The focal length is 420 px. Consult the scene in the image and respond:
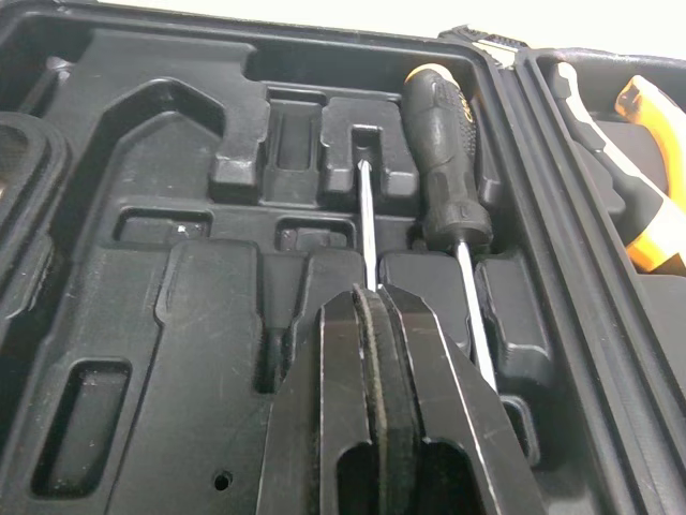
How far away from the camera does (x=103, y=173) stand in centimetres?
13.2

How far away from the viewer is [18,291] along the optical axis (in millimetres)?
100

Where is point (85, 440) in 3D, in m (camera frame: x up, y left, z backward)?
(-0.040, 0.058, -0.095)

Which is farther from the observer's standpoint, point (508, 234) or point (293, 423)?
point (508, 234)

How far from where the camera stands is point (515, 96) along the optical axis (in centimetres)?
15.3

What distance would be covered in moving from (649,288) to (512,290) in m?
0.037

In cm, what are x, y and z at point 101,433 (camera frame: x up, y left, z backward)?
(-3.9, 5.5, -9.5)

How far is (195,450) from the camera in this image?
0.278ft

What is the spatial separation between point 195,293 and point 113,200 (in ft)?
0.161

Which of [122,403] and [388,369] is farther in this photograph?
[122,403]

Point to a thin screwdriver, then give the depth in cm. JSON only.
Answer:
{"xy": [367, 214], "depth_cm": 12.8}

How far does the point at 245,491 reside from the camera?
0.261 feet

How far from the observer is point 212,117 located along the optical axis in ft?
0.483

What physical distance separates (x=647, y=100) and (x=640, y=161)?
4.0cm

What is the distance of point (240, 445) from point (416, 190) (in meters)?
0.089

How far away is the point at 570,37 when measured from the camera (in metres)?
0.232

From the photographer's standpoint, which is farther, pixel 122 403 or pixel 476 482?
pixel 122 403

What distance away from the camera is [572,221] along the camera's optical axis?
12.0 centimetres
